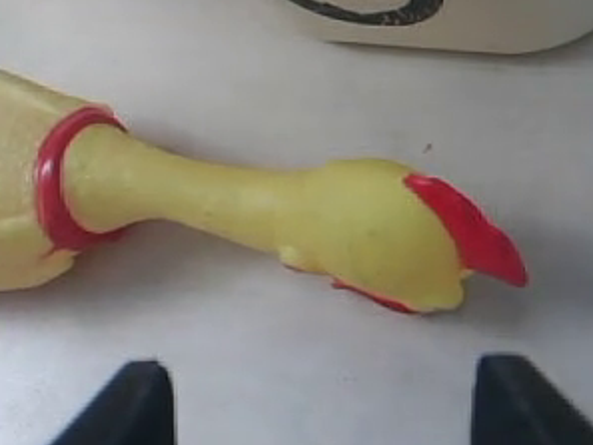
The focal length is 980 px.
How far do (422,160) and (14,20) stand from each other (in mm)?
226

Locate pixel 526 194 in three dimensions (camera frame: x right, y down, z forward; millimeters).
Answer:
(75, -9, 321)

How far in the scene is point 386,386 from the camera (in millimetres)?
314

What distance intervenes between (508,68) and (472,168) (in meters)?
0.040

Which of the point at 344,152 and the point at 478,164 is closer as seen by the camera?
the point at 478,164

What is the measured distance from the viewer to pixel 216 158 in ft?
1.248

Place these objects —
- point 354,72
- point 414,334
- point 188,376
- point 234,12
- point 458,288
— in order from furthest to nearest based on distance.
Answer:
1. point 234,12
2. point 354,72
3. point 188,376
4. point 414,334
5. point 458,288

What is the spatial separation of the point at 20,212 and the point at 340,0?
0.432 feet

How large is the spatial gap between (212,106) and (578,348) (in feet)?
0.572

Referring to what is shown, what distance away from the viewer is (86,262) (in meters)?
0.385

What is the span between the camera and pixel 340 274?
0.296 metres

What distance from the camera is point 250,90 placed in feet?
1.272

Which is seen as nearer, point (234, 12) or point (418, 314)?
point (418, 314)

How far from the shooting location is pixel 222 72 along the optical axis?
1.304 ft

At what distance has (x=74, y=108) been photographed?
35.9 centimetres

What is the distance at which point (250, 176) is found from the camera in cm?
31.7

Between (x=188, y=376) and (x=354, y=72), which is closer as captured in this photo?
(x=188, y=376)

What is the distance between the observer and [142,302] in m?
0.366

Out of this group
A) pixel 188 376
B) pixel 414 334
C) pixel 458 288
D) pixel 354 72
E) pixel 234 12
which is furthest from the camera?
pixel 234 12

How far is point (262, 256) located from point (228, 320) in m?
0.026

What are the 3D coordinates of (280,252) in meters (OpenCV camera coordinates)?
(-0.005, 0.009, 0.312)

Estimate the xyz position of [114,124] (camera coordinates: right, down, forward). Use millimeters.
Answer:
(-67, -36, 362)
